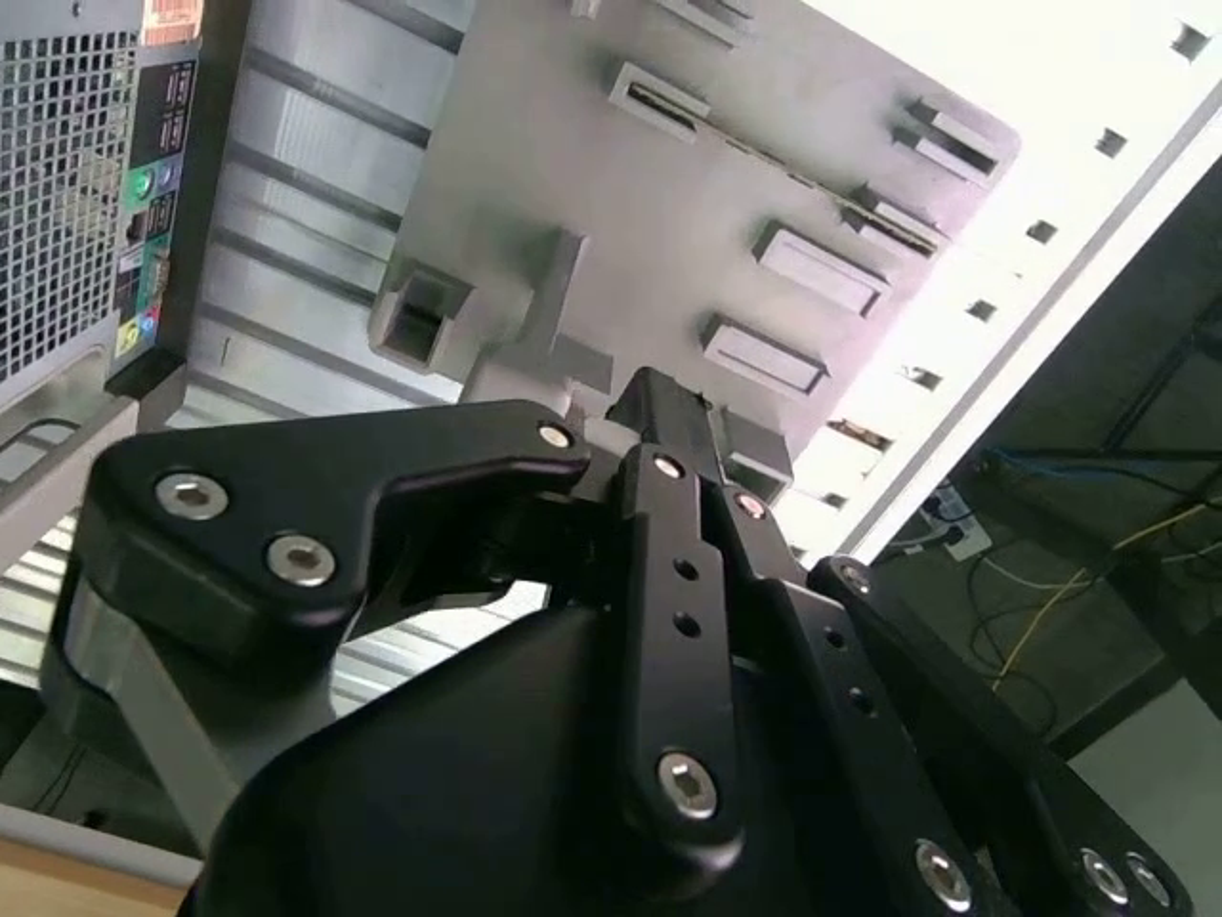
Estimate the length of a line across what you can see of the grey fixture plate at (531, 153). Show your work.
True span ≈ 21.7 cm
Opposite edges: (436, 130), (922, 282)
Apparent span = √((922 − 436)² + (282 − 130)²) = 509 px
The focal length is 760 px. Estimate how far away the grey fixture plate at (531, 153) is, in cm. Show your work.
Depth = focal length × true span ÷ apparent span = 760 × 21.7 ÷ 509 = 32.4 cm
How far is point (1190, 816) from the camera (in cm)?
151.5
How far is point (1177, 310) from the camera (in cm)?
114.7
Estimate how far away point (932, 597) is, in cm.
151.7
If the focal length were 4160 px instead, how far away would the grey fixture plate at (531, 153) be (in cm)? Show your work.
Depth = focal length × true span ÷ apparent span = 4160 × 21.7 ÷ 509 = 177.4 cm
